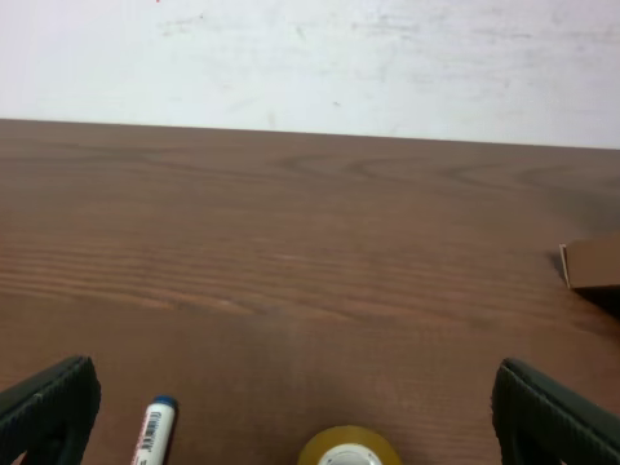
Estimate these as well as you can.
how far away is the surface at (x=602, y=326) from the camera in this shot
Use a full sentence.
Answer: The depth of the surface at (x=602, y=326) is 320 mm.
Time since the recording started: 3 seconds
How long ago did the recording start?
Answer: The recording started 3 seconds ago.
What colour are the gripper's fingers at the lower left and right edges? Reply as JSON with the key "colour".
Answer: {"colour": "black"}
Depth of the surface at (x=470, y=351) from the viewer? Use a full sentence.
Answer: In this image, the depth of the surface at (x=470, y=351) is roughly 294 mm.
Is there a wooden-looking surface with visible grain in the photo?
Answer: Yes, there is.
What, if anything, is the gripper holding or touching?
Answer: The gripper doesn't appear to be holding or touching anything.
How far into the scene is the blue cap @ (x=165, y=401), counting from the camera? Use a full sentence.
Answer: The depth of the blue cap @ (x=165, y=401) is 235 mm.
